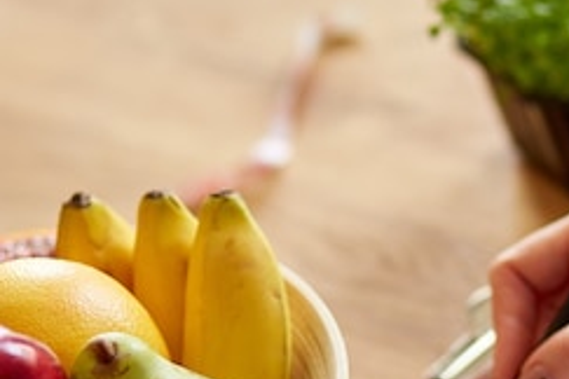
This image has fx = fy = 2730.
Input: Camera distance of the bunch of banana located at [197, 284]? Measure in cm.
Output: 107.0
